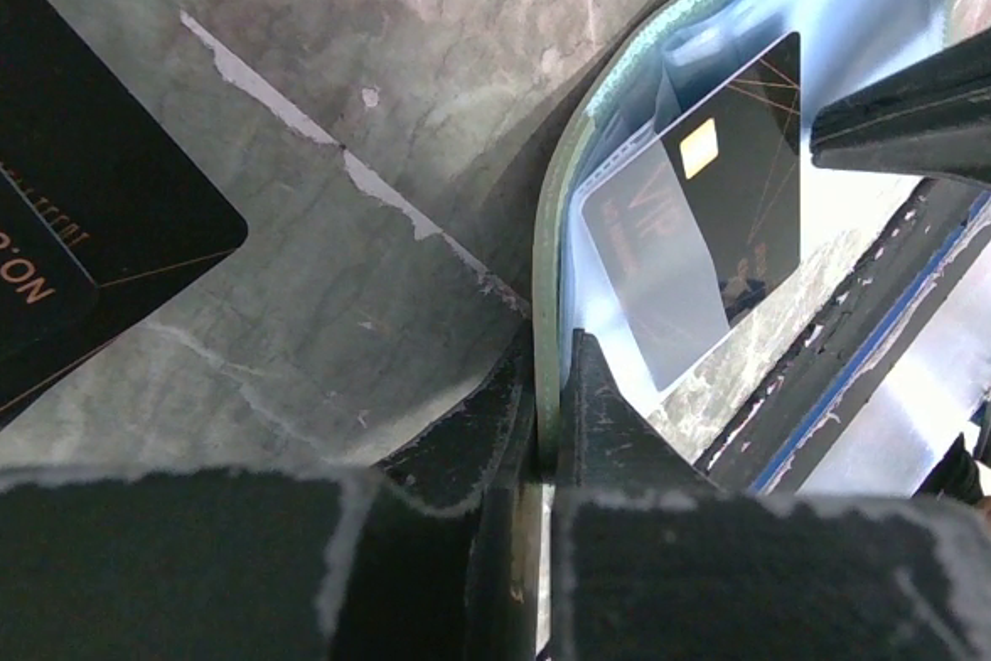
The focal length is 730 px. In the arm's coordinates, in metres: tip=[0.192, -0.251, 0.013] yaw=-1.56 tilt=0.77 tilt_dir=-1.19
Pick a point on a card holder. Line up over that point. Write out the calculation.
Card holder: at (873, 4)
Spot straight below the gripper: (540, 328)
Gap right in the picture: about 0.083 m
Gap up in the picture: about 0.055 m
Picture right, in the arm's axes = (cos(yaw), sin(yaw)) = (cos(-1.56), sin(-1.56)) = (0.011, -1.000)
Picture up, in the arm's axes = (-sin(yaw), cos(yaw)) = (1.000, 0.011)
Move = gap right * picture right + gap up * picture up = 0.083 * (0.011, -1.000) + 0.055 * (1.000, 0.011) = (0.056, -0.082) m
New position = tip + move = (0.192, -0.251) + (0.056, -0.082) = (0.248, -0.333) m
Length of the move = sqrt(0.056^2 + (-0.082)^2) = 0.099 m
Lined up before the move (within 0.02 m)? 0.099 >= 0.02, so no
